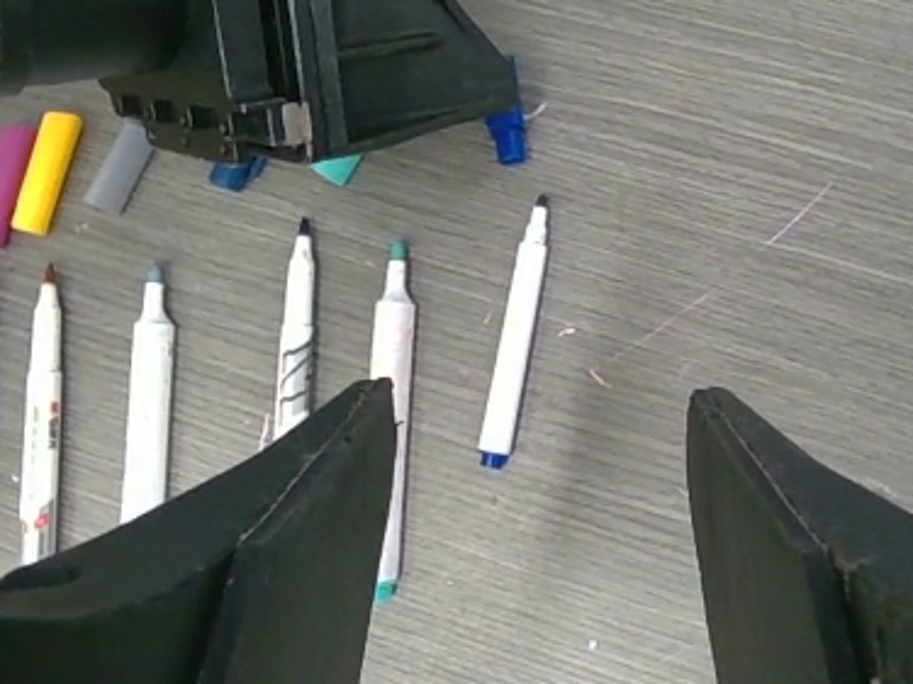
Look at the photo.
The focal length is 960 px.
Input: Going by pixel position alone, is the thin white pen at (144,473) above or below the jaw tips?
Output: Below.
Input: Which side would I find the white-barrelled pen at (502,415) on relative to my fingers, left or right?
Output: Left.
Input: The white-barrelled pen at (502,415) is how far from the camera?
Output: 29.7cm.
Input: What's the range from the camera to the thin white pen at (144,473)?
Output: 30.2cm.
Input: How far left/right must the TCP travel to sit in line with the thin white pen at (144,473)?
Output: Left 12.7cm.
